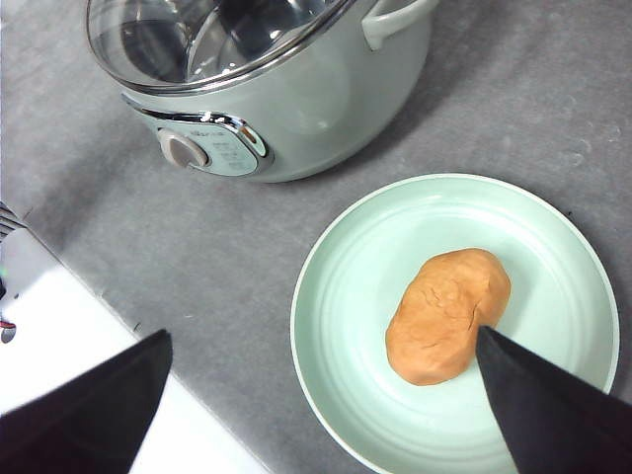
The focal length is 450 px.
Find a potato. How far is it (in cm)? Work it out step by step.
Pixel: (447, 317)
Edge pixels: (403, 377), (488, 252)
Apparent size = sqrt((488 - 403)^2 + (377 - 252)^2) = 151 px
Real size: about 8.9 cm
Distance = focal length * real size / apparent size = 450 * 8.9 / 151 = 26.5 cm
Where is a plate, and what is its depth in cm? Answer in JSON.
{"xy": [336, 295], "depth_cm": 33.0}
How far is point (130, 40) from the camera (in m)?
0.353
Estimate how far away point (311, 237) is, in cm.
36.5
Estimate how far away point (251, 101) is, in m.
0.280
